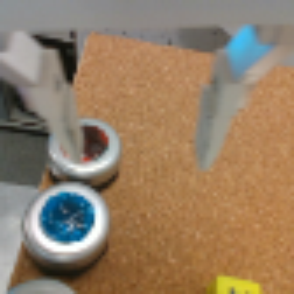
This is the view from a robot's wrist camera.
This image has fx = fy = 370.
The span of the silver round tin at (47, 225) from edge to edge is 2.5 in.
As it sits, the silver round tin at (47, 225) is 1.8 in tall.
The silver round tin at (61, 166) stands 1.6 in high.
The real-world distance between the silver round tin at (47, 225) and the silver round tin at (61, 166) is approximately 2.3 in.
